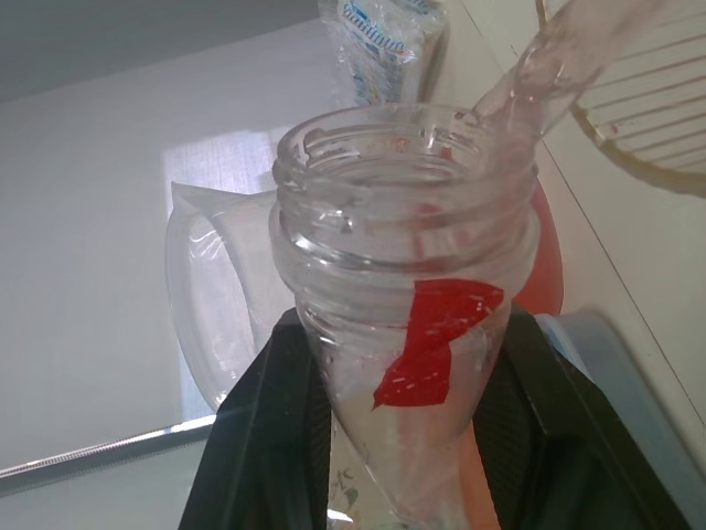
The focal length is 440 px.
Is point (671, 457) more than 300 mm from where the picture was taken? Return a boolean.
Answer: false
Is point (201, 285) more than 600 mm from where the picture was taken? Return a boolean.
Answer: false
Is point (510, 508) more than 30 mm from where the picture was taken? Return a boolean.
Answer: true
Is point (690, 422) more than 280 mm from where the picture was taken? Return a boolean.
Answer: false
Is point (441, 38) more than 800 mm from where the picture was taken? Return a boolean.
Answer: false
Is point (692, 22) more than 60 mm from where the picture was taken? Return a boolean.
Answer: true
